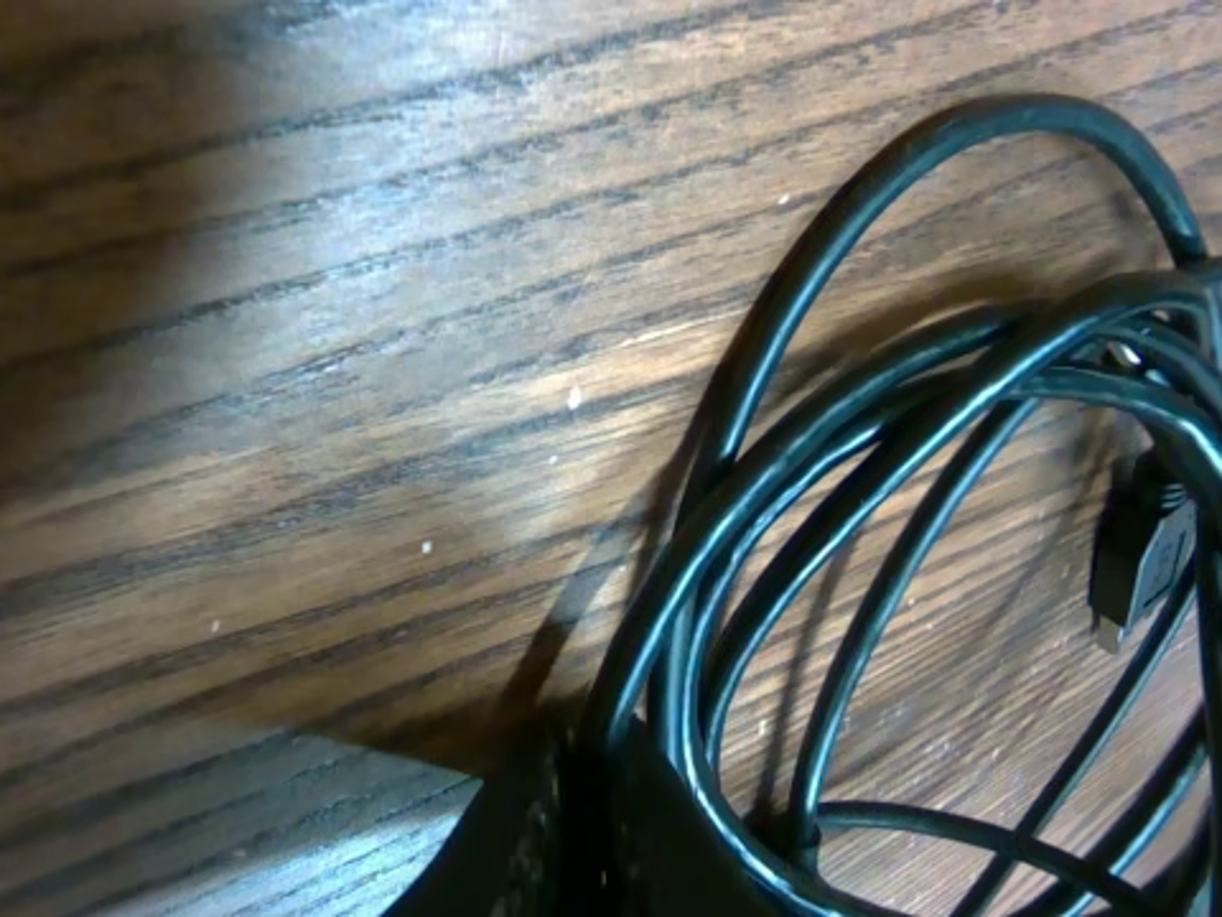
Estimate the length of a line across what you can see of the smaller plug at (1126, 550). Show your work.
Actual span ≈ 1.7 cm
Endpoints: (1097, 537), (1178, 575)
Span in the image = √((1178 − 1097)² + (575 − 537)²) = 89 px
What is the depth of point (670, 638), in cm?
9.3
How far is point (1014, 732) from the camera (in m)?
0.17
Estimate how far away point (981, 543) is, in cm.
13.0
